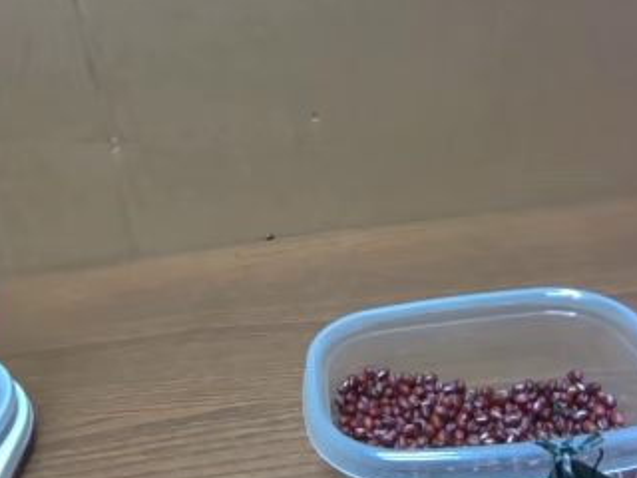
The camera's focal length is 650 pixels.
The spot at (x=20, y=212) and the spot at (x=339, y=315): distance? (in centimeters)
35.3
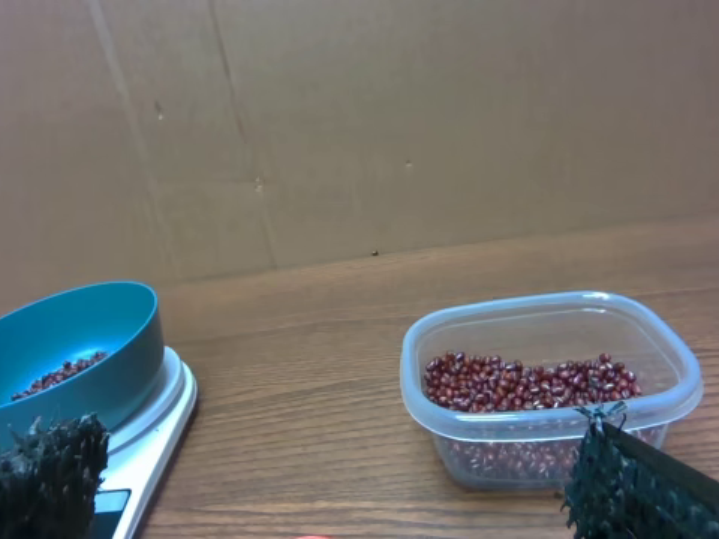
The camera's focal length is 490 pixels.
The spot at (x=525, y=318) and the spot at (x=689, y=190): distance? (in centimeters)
38.9
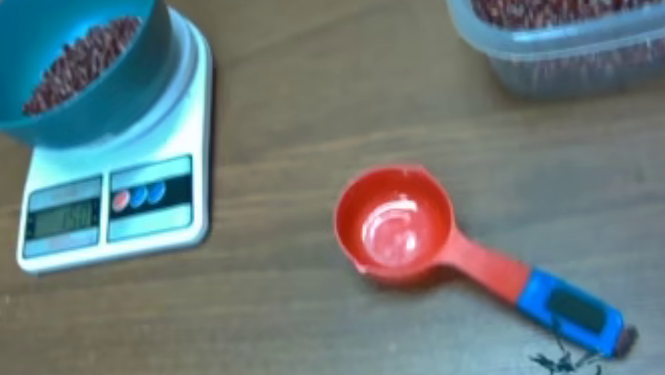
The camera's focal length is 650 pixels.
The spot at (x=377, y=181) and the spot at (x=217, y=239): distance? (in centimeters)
11.9
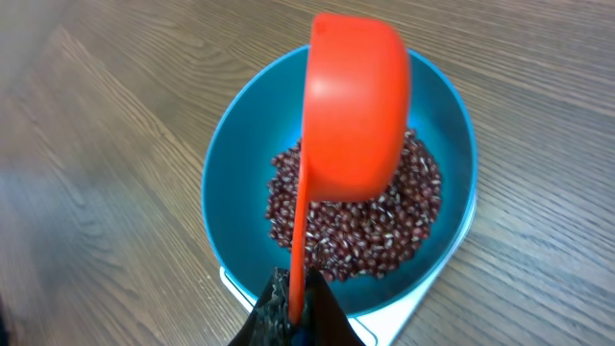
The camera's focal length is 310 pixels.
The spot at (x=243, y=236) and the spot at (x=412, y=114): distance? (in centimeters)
14.3
